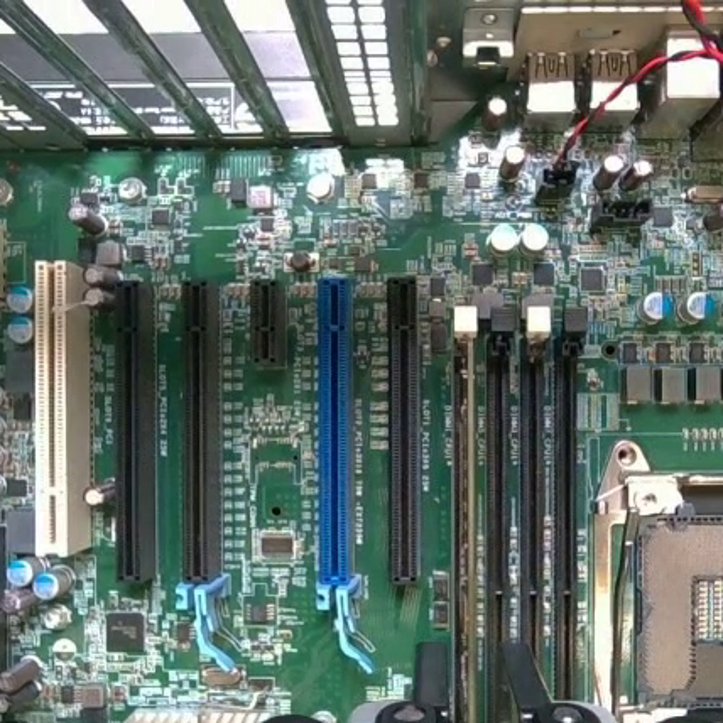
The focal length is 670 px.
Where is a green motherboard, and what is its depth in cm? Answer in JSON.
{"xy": [510, 423], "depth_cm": 20.5}
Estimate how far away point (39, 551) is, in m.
0.192
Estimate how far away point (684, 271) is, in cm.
20.6
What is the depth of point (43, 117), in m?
0.186
